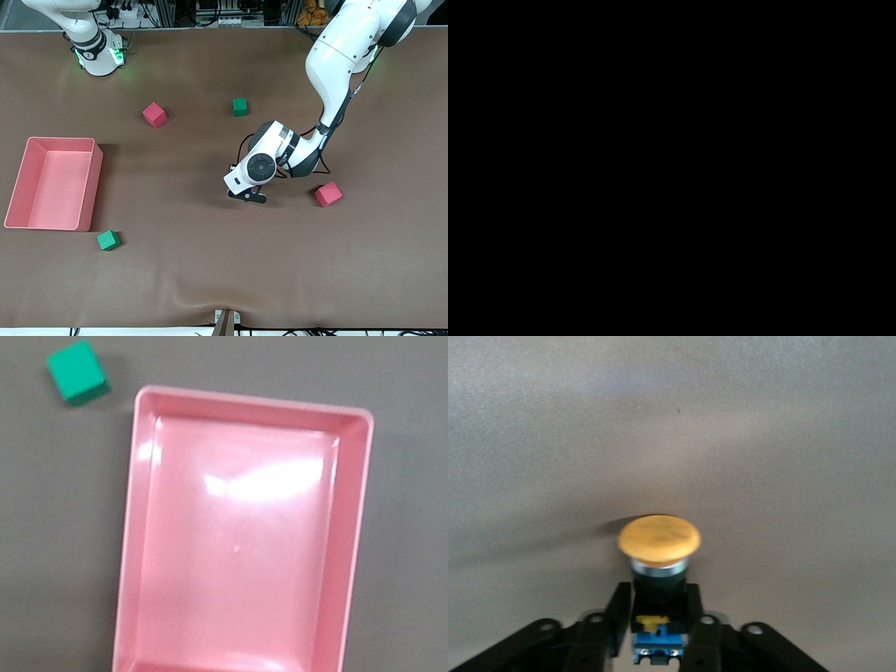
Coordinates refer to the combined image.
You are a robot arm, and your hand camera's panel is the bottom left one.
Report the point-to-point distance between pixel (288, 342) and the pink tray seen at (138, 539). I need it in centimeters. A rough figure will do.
29 cm
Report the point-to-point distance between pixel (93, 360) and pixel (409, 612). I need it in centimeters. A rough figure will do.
47 cm
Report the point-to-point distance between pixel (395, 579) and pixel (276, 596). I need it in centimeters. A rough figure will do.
15 cm
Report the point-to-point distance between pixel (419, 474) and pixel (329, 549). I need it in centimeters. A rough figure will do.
14 cm
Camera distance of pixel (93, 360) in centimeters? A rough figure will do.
60 cm
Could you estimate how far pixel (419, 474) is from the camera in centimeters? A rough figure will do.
65 cm
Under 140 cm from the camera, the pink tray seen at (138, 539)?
yes
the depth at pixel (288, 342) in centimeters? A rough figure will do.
65 cm
